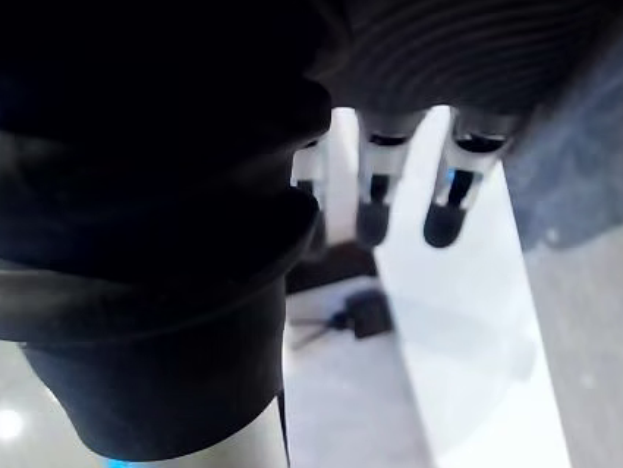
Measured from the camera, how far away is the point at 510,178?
0.14 metres

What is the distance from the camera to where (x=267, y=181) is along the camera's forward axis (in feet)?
0.20

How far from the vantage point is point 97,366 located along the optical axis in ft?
0.21

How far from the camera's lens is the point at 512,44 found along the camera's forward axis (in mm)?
82

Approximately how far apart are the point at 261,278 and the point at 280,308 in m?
0.02

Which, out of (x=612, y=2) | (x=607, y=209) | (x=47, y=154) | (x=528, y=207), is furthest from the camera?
(x=528, y=207)

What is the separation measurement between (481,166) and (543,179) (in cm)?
1.8

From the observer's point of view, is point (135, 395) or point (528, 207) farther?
point (528, 207)

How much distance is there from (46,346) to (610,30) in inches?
4.19

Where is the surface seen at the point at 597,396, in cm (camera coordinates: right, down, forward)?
(8.7, 4.9, 12.1)

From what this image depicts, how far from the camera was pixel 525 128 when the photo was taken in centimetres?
11.9

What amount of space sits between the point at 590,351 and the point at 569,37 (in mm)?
88

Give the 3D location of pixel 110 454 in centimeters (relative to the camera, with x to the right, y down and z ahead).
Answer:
(-3.5, 3.8, 7.6)

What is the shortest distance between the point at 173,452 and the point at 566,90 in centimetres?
11.1

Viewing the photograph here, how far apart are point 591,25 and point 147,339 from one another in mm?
92

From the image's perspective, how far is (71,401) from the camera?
0.07 m

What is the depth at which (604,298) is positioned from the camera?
11.1cm

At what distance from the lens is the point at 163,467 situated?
7.5cm

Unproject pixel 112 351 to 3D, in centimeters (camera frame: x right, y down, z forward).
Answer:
(-2.8, 1.7, 6.4)

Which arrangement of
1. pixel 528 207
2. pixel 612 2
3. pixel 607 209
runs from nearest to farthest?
1. pixel 612 2
2. pixel 607 209
3. pixel 528 207

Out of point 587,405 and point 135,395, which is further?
point 587,405

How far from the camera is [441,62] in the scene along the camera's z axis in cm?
8.7

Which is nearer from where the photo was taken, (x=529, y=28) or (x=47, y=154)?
(x=47, y=154)
